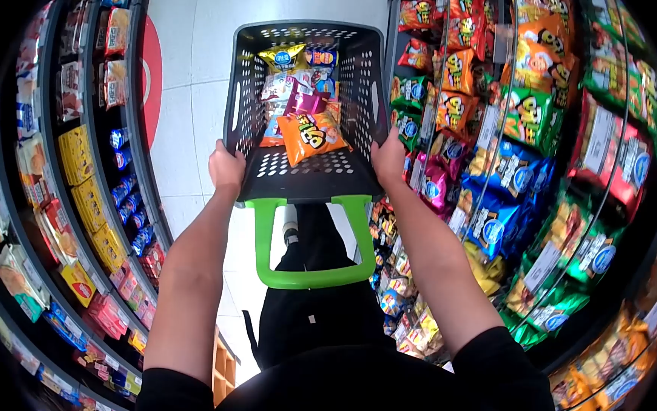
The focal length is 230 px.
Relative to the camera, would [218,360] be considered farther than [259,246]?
Yes

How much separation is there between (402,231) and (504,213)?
0.278 meters

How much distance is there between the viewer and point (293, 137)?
2.199 ft

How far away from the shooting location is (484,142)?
44.2 centimetres

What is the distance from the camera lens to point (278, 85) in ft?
2.412

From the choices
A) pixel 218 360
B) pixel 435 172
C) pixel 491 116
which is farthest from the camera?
pixel 218 360

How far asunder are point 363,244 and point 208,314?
31.7cm

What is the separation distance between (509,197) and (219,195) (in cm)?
62.5

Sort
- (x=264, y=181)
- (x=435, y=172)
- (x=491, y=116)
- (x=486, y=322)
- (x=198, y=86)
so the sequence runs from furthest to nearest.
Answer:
1. (x=198, y=86)
2. (x=435, y=172)
3. (x=264, y=181)
4. (x=491, y=116)
5. (x=486, y=322)

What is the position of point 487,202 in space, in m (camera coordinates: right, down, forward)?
(0.379, -0.010, 0.462)

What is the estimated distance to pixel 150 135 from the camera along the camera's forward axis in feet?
3.079

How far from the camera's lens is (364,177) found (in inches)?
26.65

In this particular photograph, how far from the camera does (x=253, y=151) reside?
27.89 inches

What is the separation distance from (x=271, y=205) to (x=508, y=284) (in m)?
0.562

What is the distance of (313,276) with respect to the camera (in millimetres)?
405

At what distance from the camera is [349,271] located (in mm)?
413

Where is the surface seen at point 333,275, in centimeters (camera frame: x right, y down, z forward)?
(0.9, 12.6, 40.8)

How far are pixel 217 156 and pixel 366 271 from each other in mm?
388

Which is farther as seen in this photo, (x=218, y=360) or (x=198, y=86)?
(x=218, y=360)

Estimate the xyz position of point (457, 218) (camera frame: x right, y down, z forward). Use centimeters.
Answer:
(33.7, 3.2, 54.1)

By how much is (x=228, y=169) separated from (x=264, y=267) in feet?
0.724

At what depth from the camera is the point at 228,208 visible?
39.9cm

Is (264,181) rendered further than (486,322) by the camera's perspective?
Yes
